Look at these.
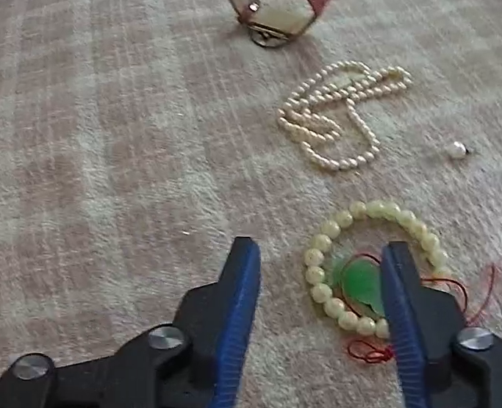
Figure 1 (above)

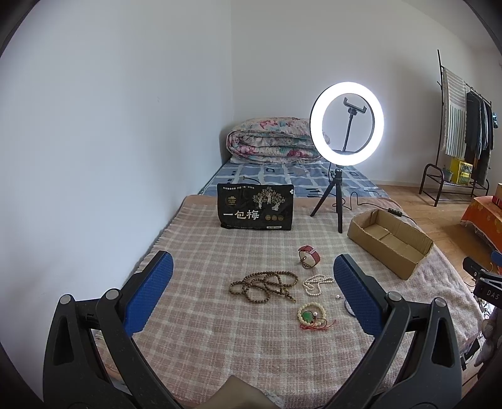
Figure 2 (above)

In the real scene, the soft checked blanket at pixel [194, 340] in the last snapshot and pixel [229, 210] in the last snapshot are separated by 0.404 m, point to point.
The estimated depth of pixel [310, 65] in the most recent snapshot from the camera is 1.443 m.
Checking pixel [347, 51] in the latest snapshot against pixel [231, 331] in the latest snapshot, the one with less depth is pixel [231, 331] in the latest snapshot.
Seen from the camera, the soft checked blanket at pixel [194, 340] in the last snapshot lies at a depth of 0.284 m.
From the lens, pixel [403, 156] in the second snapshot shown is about 1.685 m away.
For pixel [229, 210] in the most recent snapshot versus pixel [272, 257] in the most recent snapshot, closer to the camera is pixel [272, 257] in the most recent snapshot.
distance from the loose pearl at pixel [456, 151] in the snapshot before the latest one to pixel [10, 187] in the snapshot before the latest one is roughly 0.222 m
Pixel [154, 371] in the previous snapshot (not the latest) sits 0.074 m from the camera.
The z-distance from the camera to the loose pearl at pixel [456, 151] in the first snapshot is 0.207 m.
